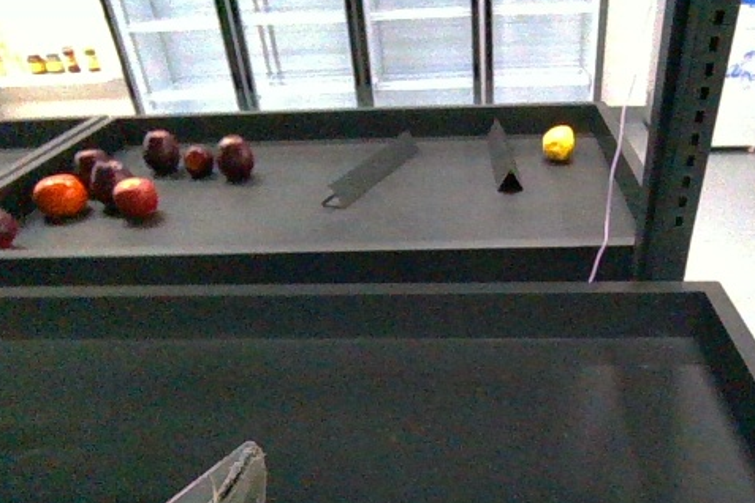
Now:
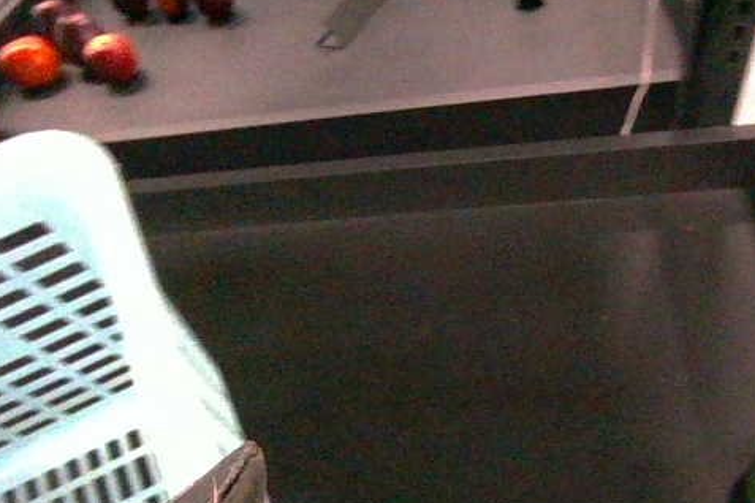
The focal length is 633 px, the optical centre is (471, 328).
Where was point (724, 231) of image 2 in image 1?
[675, 371]
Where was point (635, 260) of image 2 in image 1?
[596, 388]
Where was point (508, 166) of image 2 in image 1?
[484, 301]
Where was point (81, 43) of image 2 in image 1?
[112, 183]
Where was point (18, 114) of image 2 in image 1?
[38, 235]
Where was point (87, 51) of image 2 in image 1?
[116, 189]
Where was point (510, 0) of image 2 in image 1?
[493, 185]
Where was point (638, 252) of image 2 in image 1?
[599, 382]
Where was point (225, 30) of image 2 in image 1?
[242, 188]
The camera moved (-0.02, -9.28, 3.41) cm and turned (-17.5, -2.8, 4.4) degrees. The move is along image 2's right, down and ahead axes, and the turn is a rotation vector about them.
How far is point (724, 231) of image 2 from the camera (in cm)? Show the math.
Same point in image 1: (675, 371)
Lens distortion: small
Corrected for the turn = (675, 371) rotated by (17.5, 2.8, -4.4) degrees = (712, 156)
Disparity in y = 156 − 231 = -75 px
Pixels from centre = 156 − 328 = -172 px
Depth = (focal length × move down − pixels from centre × move ahead) / disparity = (633 × (-9.28) − (-172) × 3.41) / (-75) = (-5874.24 − (-586.52)) / (-75) = -5287.72 / (-75) = 70.5 cm
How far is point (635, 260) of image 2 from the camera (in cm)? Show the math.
Same point in image 1: (596, 388)
Lens distortion: small
Corrected for the turn = (596, 388) rotated by (17.5, 2.8, -4.4) degrees = (628, 181)
Disparity in y = 181 − 260 = -79 px
Pixels from centre = 181 − 328 = -147 px
Depth = (focal length × move down − pixels from centre × move ahead) / disparity = (633 × (-9.28) − (-147) × 3.41) / (-79) = (-5874.24 − (-501.27)) / (-79) = -5372.97 / (-79) = 68.0 cm
